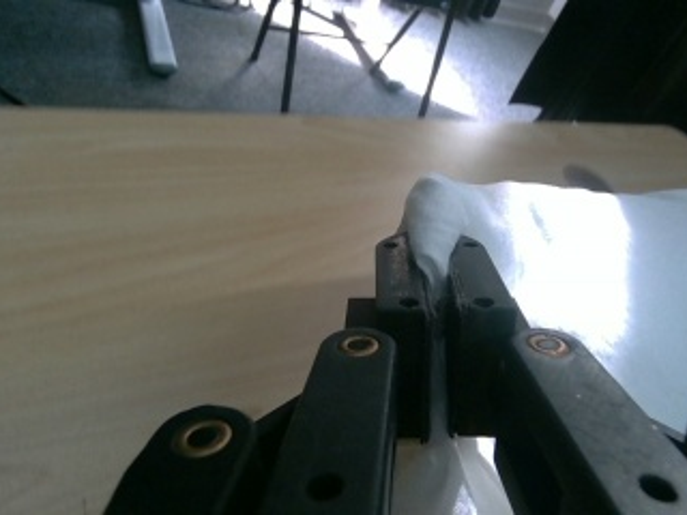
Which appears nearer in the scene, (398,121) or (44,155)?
(44,155)

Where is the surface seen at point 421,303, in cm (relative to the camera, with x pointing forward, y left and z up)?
(8.2, -1.4, -0.8)

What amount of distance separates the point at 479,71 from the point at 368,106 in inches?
28.95

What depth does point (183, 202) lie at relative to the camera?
25.3 cm

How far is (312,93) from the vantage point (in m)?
1.494

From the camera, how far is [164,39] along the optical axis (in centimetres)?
139.9

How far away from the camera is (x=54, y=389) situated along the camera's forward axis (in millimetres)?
179

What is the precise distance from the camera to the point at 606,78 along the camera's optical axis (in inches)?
52.61

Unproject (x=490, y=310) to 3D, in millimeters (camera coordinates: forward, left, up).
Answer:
(76, -25, -9)

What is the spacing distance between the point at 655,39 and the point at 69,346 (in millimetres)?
1612

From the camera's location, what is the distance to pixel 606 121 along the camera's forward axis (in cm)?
146.3

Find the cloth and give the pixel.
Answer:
(625, 247)

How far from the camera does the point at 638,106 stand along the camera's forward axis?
1380 mm

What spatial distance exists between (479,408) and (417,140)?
298mm

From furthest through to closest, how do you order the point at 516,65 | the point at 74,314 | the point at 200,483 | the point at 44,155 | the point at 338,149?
the point at 516,65
the point at 338,149
the point at 44,155
the point at 74,314
the point at 200,483

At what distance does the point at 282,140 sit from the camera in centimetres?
31.0

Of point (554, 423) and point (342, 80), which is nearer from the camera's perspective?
point (554, 423)

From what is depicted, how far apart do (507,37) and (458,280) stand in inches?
104.41
